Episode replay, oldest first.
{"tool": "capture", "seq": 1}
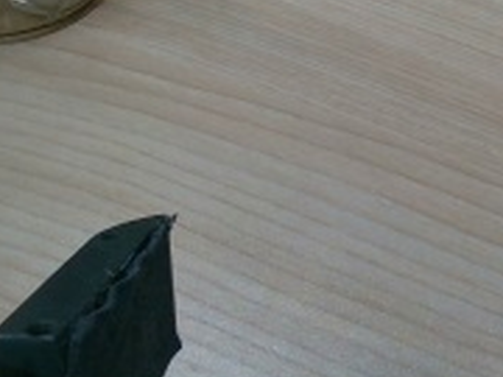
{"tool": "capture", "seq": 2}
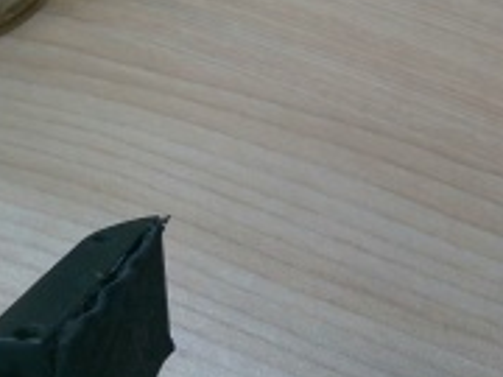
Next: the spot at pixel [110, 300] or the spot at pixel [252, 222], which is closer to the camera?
the spot at pixel [110, 300]
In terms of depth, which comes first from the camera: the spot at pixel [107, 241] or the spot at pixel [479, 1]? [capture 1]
the spot at pixel [107, 241]
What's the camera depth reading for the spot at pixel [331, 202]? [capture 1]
about 15.9 cm
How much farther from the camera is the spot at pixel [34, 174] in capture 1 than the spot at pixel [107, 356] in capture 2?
9.3 cm
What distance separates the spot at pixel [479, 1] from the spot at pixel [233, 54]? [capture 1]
about 8.9 cm
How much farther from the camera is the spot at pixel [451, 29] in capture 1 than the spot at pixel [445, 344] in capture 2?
6.6 cm
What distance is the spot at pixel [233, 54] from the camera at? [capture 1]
about 19.6 cm
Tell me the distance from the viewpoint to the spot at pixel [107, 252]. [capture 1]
about 8.6 cm
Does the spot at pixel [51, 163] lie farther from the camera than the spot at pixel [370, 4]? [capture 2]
no
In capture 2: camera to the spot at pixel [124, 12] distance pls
about 21.0 cm
